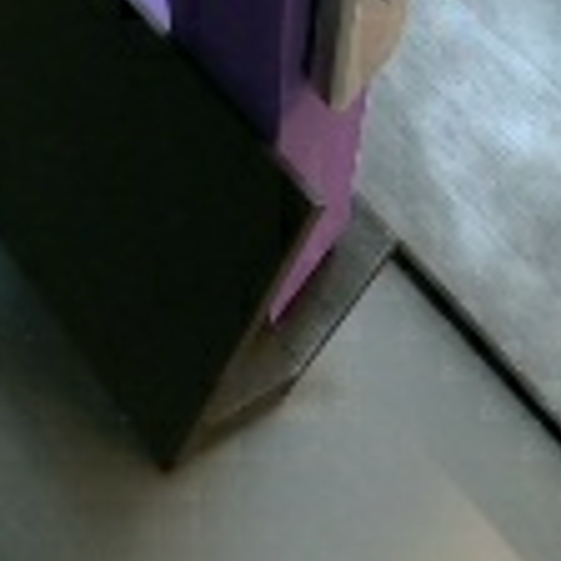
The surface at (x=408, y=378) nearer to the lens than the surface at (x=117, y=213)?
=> no
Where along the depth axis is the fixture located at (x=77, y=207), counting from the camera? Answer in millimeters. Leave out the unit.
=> 156
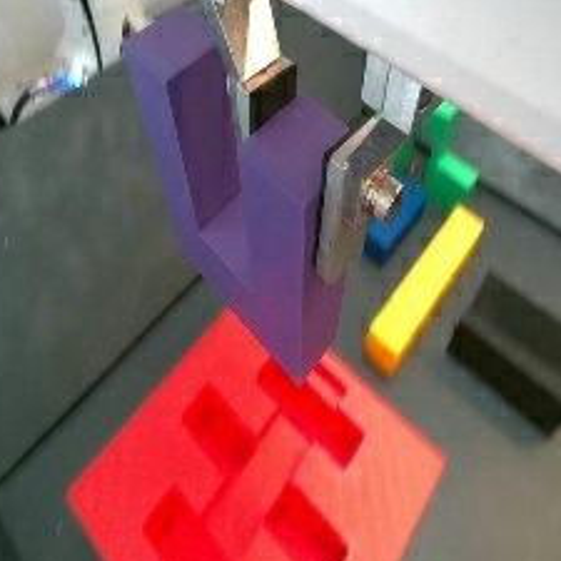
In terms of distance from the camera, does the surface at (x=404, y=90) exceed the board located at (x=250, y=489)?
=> no
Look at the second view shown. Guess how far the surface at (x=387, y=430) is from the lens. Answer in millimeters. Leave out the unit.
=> 347
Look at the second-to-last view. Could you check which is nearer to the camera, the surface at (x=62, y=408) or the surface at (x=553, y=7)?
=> surface at (x=62, y=408)
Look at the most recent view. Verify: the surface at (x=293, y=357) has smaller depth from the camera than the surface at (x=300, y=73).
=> yes
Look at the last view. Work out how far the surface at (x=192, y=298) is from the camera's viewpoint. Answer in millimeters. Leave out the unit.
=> 483
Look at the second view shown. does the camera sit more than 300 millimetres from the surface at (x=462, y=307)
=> yes
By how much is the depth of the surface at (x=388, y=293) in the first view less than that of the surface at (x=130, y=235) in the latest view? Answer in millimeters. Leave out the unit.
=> 112
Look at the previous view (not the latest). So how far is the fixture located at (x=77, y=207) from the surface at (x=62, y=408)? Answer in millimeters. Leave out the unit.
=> 31
